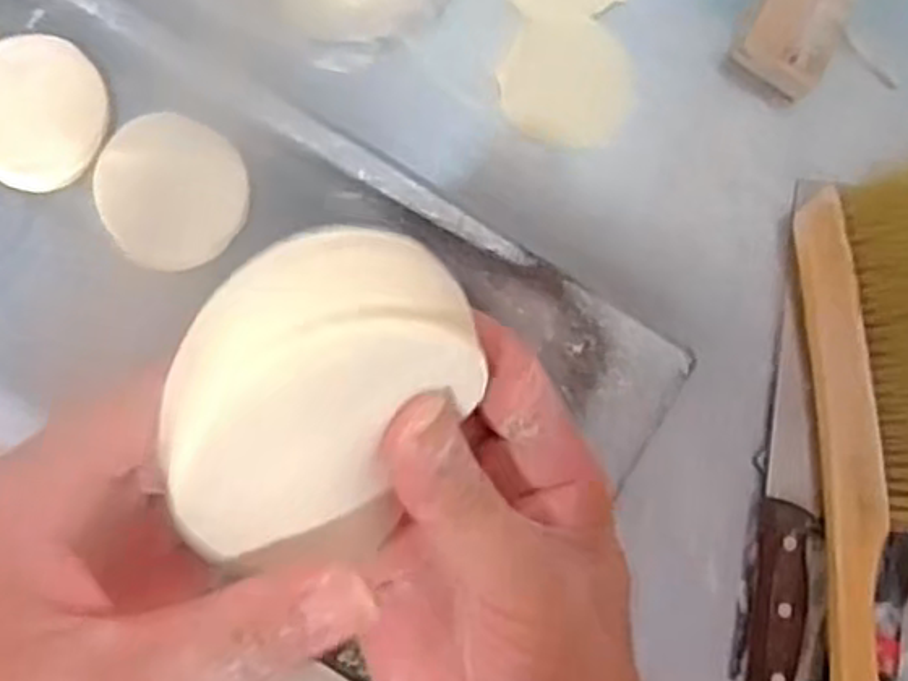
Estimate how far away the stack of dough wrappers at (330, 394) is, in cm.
25.7
